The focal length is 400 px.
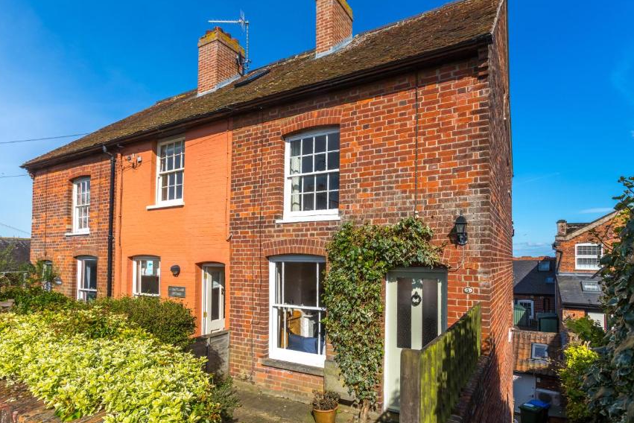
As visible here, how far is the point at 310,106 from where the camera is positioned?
821 centimetres

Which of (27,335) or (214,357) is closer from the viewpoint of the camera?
(27,335)

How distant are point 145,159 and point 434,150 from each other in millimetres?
8189

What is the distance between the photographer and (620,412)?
309 cm

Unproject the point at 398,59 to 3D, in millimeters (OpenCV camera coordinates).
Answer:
(1415, -2659, 6892)

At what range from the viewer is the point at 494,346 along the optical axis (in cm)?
670

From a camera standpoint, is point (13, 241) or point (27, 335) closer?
point (27, 335)

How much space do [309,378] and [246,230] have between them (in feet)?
10.9

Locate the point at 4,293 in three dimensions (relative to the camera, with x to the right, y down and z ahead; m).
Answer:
(-7.86, 2.07, 10.05)

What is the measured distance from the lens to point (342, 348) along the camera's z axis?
7187 millimetres

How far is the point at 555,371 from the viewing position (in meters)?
17.5

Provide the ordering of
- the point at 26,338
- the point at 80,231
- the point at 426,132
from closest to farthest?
the point at 26,338
the point at 426,132
the point at 80,231

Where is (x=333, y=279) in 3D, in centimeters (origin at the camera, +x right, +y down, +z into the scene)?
(30, 124, 730)

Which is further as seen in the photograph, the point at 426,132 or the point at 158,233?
the point at 158,233

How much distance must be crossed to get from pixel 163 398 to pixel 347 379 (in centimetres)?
488

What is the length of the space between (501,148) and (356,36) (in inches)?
202

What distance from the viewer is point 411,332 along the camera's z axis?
705 centimetres

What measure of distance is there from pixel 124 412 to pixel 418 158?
5.57 m

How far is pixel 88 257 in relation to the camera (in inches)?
507

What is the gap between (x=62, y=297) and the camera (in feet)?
34.2

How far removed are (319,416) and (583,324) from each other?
5613mm

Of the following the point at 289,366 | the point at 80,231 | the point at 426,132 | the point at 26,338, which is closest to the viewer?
the point at 26,338

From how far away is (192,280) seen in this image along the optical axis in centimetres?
985
